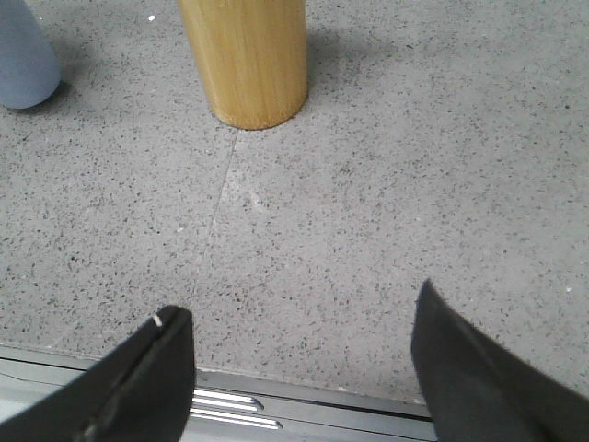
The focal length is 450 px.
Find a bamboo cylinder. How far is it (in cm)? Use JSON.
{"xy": [248, 43], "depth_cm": 27.4}
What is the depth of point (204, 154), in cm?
33.5
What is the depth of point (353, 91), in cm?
35.6
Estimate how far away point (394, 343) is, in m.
0.256
